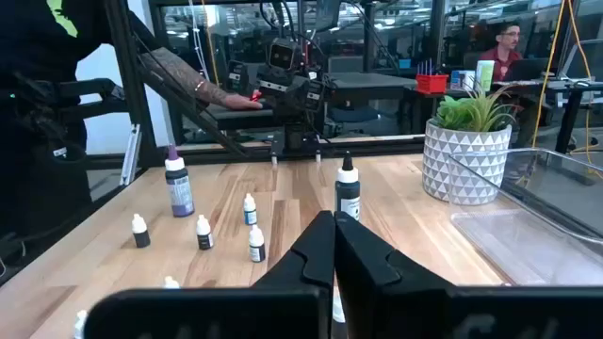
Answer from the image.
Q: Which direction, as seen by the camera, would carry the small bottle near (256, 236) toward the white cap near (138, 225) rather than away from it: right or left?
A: left
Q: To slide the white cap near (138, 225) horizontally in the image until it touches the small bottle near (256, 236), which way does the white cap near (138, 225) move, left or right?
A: right
